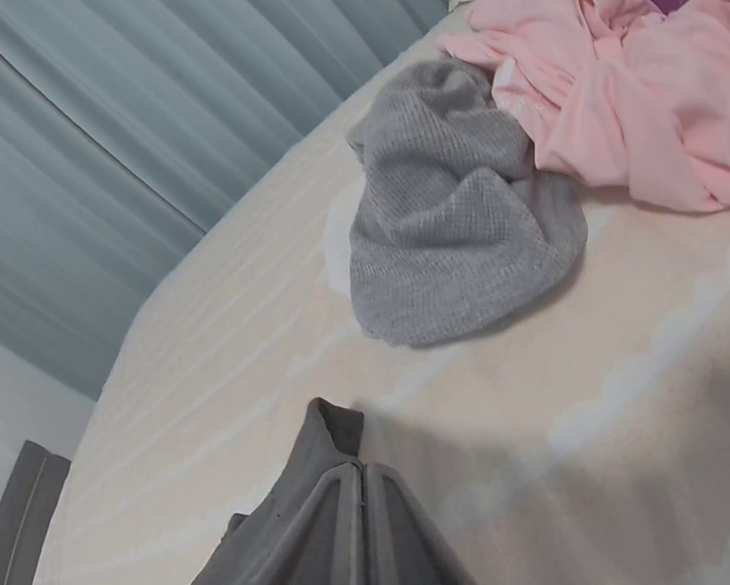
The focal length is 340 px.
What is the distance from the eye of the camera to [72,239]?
1.308 m

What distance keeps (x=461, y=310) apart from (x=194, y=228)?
1.483 metres

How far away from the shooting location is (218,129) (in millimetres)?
1166

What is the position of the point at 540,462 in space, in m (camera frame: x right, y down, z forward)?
(0.072, 0.069, 0.124)

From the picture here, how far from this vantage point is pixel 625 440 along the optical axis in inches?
4.21

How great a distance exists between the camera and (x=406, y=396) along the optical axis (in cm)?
18.9

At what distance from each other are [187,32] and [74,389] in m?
2.385

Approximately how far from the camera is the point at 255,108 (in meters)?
1.144

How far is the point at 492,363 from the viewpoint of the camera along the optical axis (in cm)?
16.7

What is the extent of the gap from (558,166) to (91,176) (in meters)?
1.662

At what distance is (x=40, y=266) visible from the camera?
1354 mm

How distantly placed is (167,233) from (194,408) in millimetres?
1282

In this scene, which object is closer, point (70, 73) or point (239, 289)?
point (239, 289)

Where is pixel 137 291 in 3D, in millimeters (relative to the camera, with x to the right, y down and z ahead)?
(-1146, -6, 1537)

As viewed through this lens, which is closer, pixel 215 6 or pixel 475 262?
pixel 475 262

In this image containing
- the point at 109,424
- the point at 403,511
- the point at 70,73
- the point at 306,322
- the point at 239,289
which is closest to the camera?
the point at 403,511

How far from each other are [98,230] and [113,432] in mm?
1201

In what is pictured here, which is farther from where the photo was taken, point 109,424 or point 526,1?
point 109,424

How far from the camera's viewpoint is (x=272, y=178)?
886 millimetres

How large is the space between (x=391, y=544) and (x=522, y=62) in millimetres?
234

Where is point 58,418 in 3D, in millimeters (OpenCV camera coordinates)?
(-2072, 859, 1753)

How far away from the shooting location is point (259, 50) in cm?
102.8

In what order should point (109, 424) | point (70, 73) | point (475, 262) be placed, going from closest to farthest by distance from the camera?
point (475, 262) < point (109, 424) < point (70, 73)
